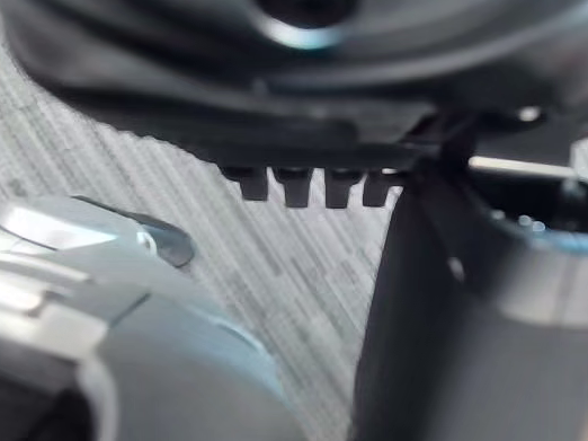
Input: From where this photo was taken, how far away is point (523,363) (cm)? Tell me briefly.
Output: Its depth is about 3.9 centimeters.
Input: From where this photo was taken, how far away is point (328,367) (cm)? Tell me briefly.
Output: Its depth is about 61.1 centimeters.
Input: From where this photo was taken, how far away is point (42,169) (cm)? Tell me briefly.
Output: Its depth is about 52.4 centimeters.
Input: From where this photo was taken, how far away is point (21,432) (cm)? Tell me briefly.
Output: Its depth is about 6.7 centimeters.
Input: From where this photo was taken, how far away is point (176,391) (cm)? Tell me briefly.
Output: Its depth is about 10.0 centimeters.
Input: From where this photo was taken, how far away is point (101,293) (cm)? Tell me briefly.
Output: Its depth is about 11.0 centimeters.
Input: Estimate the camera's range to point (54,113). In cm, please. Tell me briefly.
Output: Maybe 53.5 centimeters.
